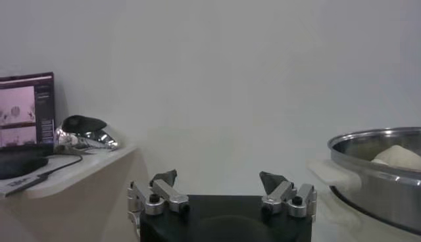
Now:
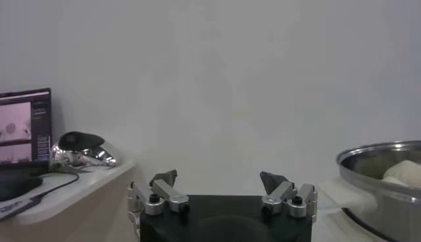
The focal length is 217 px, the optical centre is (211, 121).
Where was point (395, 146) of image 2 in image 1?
[385, 132]
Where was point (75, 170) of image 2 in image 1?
[78, 152]
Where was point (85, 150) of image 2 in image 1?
[88, 134]
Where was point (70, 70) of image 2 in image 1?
[71, 54]
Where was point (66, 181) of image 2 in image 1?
[70, 161]
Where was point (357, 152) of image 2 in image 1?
[349, 137]
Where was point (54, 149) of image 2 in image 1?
[58, 132]
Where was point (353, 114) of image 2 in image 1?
[350, 101]
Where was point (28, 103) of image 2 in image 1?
[32, 87]
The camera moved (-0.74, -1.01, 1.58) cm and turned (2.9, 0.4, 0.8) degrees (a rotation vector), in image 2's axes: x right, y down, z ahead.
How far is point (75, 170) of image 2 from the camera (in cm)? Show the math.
In image 1: (78, 152)
Lens distortion: small
Corrected for the turn = (78, 152) rotated by (-2.9, -0.4, -0.8) degrees = (75, 165)
Parallax in y = 165 - 170 = -5 px, too small to triangulate
Depth ≈ 60.3 cm
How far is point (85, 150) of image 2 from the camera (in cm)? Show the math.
In image 1: (88, 134)
Lens distortion: small
Corrected for the turn = (88, 134) rotated by (-2.9, -0.4, -0.8) degrees = (86, 147)
Parallax in y = 147 - 150 = -3 px, too small to triangulate
Depth ≈ 61.4 cm
